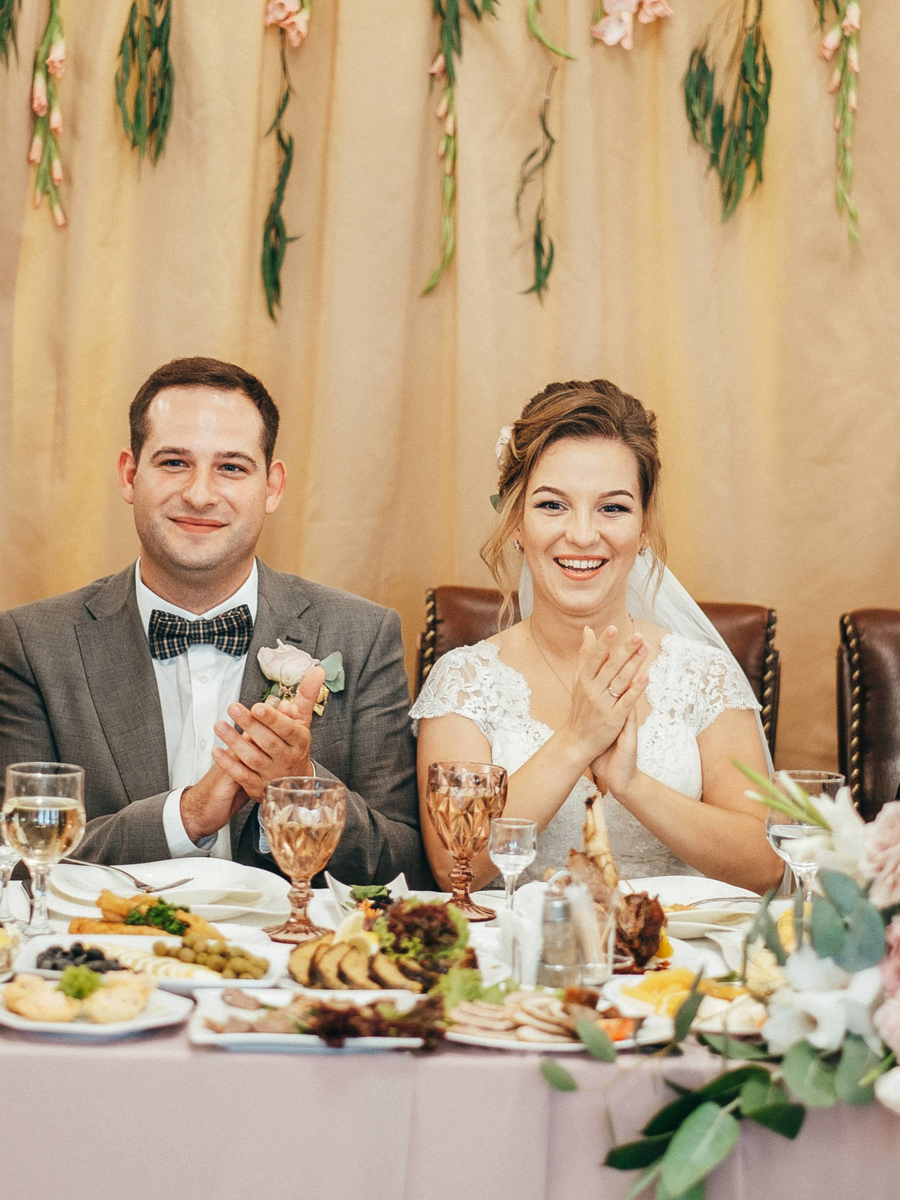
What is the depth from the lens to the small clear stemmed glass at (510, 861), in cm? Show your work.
Edges: (517, 817), (510, 909)
True size across the view ~ 9.5 cm
Size in the image = sqrt((517 - 510)**2 + (909 - 817)**2) = 92 px
Focal length ~ 4200 px
Depth = focal length * true size / size in the image = 4200 * 9.5 / 92 = 433.7 cm
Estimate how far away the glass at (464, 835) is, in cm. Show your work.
Edges: (478, 763), (469, 921)
True size across the view ~ 16.9 cm
Size in the image = sqrt((478 - 469)**2 + (921 - 763)**2) = 158 px
Depth = focal length * true size / size in the image = 4200 * 16.9 / 158 = 449.2 cm
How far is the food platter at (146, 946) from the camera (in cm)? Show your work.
Edges: (14, 966), (287, 956)
True size across the view ~ 26.5 cm
Size in the image = sqrt((287 - 14)**2 + (966 - 956)**2) = 273 px
Depth = focal length * true size / size in the image = 4200 * 26.5 / 273 = 407.7 cm
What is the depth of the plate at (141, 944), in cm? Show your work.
Edges: (13, 967), (289, 955)
True size across the view ~ 26.7 cm
Size in the image = sqrt((289 - 13)**2 + (967 - 955)**2) = 276 px
Depth = focal length * true size / size in the image = 4200 * 26.7 / 276 = 406.3 cm
